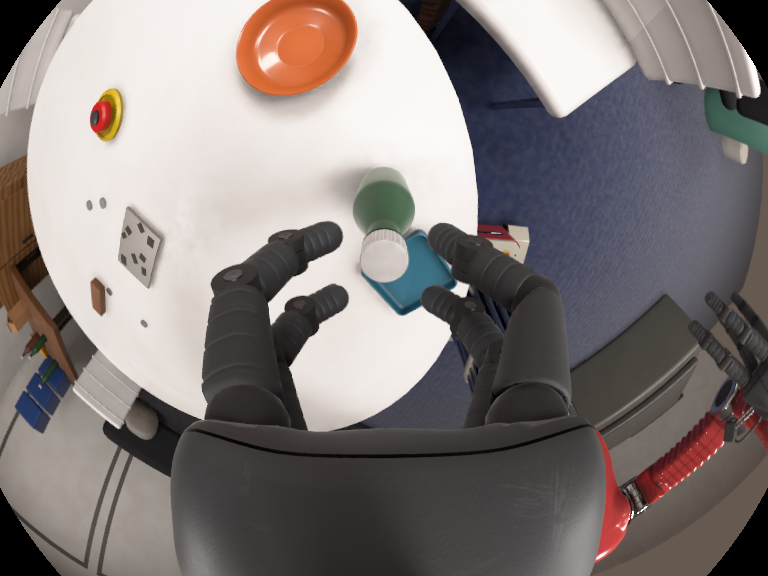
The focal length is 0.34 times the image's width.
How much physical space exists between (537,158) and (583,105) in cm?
39.5

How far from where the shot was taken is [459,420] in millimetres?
2182

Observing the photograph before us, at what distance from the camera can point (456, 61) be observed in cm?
70.3

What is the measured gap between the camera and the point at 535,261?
121.0cm

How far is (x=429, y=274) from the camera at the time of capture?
35.9 cm

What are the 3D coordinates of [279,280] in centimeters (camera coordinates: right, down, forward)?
(-3.9, -0.3, 9.1)

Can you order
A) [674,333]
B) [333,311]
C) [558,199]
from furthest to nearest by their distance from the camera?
[674,333]
[558,199]
[333,311]

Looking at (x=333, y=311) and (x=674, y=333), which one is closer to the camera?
(x=333, y=311)

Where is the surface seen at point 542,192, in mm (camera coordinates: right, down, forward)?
(734, -442, 998)

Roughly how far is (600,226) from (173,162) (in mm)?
1715

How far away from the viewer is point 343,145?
26.3 centimetres

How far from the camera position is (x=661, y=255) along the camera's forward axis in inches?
44.93

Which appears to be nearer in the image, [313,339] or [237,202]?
[237,202]

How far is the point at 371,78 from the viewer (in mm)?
218

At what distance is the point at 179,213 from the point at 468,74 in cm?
104.7

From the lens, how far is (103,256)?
32.6 cm

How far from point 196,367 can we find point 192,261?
0.333 m

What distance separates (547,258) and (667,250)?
1.285 meters

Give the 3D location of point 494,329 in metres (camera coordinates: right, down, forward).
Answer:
(0.051, 0.019, 0.112)

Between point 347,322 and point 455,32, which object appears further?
point 455,32

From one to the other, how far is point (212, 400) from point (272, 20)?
343 mm

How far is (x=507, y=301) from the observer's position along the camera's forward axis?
84 millimetres

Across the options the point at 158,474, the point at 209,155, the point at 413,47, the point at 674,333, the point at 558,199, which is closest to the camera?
the point at 413,47
